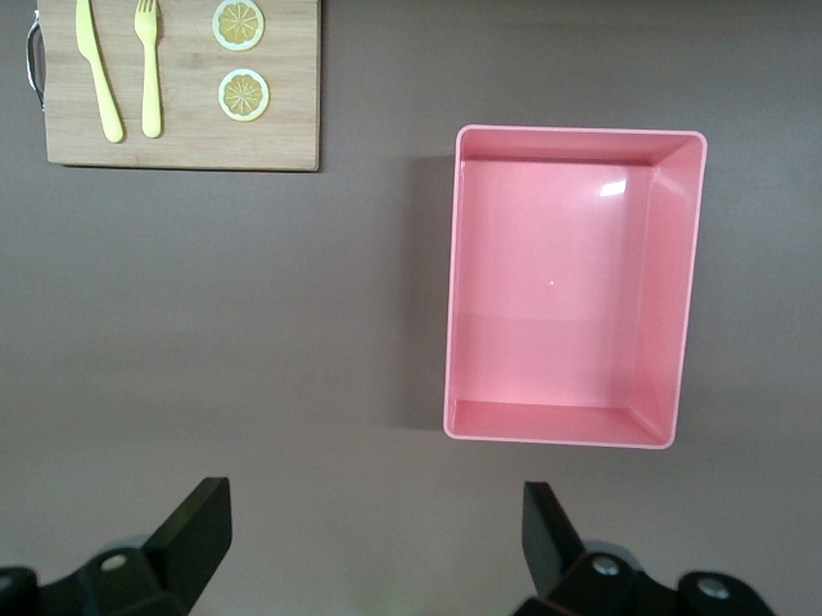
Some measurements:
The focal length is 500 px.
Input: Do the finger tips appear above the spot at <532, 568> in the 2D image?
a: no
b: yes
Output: b
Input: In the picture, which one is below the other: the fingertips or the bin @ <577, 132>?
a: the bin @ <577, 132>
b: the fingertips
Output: b
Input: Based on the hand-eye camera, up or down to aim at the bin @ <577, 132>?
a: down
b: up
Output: b
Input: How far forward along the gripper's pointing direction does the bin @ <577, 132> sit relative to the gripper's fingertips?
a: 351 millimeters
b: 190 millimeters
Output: a
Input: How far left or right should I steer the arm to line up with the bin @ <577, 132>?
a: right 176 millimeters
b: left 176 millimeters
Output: a
